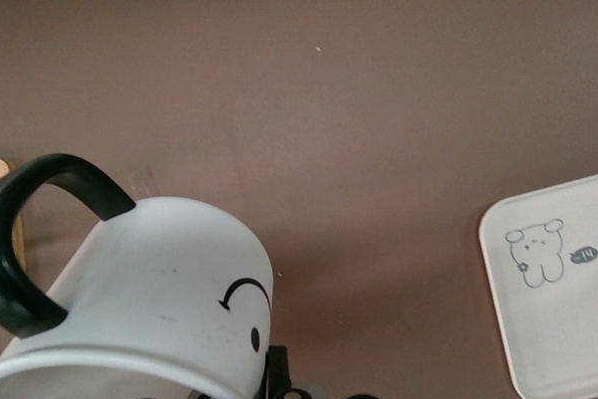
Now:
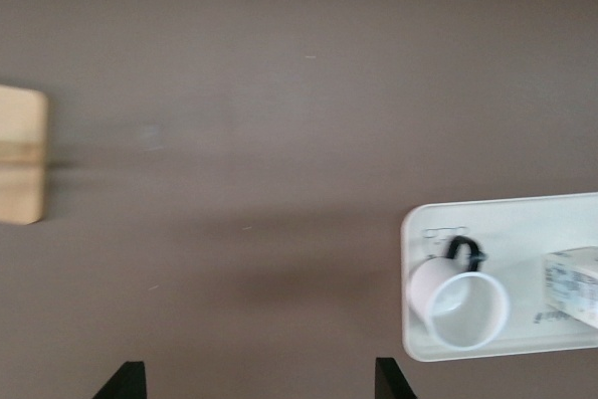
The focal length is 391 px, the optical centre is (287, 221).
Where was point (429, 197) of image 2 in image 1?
[503, 189]
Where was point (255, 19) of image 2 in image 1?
[244, 18]
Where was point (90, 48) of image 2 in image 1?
[53, 92]
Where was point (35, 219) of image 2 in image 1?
hidden
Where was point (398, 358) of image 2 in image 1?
out of view
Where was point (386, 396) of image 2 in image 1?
on the gripper
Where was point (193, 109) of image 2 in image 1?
[187, 139]
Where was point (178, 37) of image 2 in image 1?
[155, 58]
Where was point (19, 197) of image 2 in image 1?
out of view
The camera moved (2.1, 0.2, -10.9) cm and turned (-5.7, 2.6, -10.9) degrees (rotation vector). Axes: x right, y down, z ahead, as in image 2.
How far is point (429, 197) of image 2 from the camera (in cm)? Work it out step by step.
In image 1: (503, 189)
Lens distortion: small
Corrected for the turn = (503, 189) rotated by (5.7, -2.6, 10.9) degrees = (488, 190)
Disparity in x = 488 − 429 = 59 px
Pixels from centre = 488 − 287 = 201 px
Depth = (focal length × move right − pixels from centre × move ahead) ÷ disparity = (391 × 2.1 − 201 × (-10.9)) ÷ 59 = (821.1 − (-2190.9)) ÷ 59 = 3012 ÷ 59 = 51.1 cm
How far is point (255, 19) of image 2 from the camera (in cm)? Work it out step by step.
In image 1: (244, 18)
Lens distortion: small
Corrected for the turn = (244, 18) rotated by (5.7, -2.6, 10.9) degrees = (269, -42)
Disparity in y = -42 − 19 = -61 px
Pixels from centre = -42 − 221 = -263 px
Depth = (focal length × move down − pixels from centre × move ahead) ÷ disparity = (391 × 0.2 − (-263) × (-10.9)) ÷ (-61) = (78.2 − 2866.7) ÷ (-61) = -2788.5 ÷ (-61) = 45.7 cm
